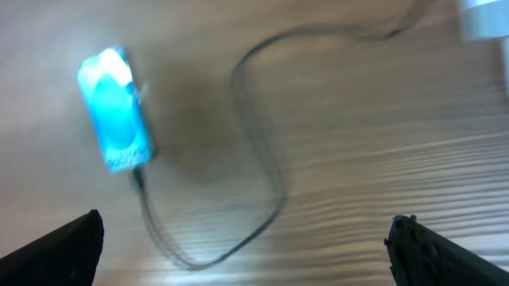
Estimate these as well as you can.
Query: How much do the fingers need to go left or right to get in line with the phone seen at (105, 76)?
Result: Left by 7.1in.
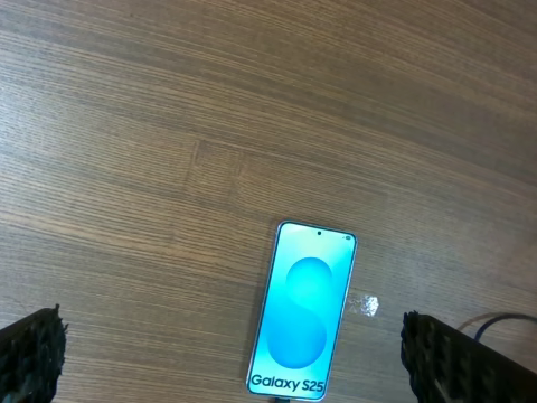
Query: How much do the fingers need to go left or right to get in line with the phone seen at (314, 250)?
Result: Right by 2.4in.
